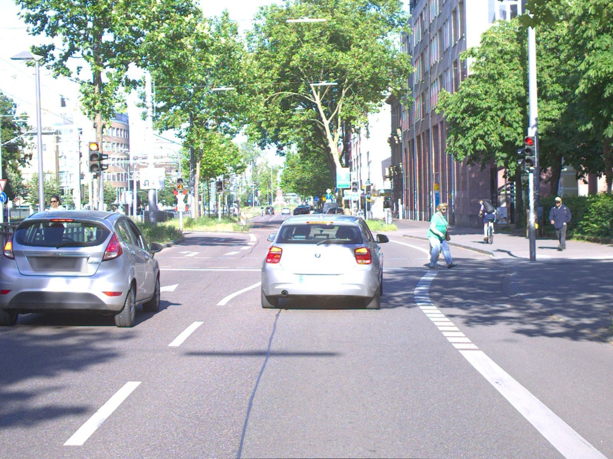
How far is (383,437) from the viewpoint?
872 cm

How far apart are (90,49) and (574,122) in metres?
23.4

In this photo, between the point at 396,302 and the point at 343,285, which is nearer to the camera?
the point at 343,285

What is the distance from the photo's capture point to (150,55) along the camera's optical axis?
126ft

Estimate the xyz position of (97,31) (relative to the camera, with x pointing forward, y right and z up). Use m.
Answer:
(38.08, -6.04, 5.70)

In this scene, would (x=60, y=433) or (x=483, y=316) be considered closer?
(x=60, y=433)

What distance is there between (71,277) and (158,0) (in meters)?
22.6

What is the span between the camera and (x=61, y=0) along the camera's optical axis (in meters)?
37.4

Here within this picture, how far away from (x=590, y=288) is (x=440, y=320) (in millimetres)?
6315

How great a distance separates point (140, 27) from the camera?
36732 millimetres

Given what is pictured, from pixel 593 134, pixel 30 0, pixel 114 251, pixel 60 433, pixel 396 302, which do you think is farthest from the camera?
pixel 593 134

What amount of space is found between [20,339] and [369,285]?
5641mm

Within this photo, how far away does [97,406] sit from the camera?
32.7 ft

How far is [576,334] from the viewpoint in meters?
16.0

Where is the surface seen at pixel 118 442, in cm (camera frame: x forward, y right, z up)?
(854, -122, -138)

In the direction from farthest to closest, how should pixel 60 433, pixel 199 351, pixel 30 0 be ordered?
pixel 30 0 → pixel 199 351 → pixel 60 433

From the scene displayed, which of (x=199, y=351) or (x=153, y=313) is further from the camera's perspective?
(x=153, y=313)

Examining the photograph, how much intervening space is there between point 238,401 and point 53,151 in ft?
58.3

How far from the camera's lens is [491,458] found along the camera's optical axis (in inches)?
316

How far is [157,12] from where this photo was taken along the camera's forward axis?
36.9 meters

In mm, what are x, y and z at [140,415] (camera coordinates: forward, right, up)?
(9663, -1223, -1362)

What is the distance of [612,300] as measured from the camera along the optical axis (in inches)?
804

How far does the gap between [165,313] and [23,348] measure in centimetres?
470
